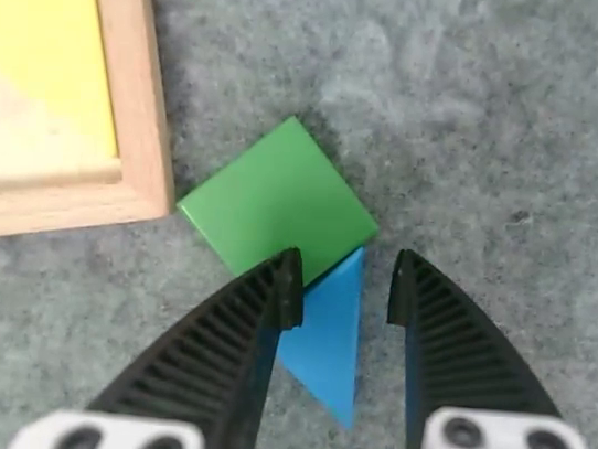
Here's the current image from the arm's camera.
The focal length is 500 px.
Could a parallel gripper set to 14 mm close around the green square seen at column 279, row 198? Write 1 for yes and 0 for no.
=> 0
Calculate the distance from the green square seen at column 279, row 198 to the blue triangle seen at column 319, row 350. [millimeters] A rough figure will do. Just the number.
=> 40
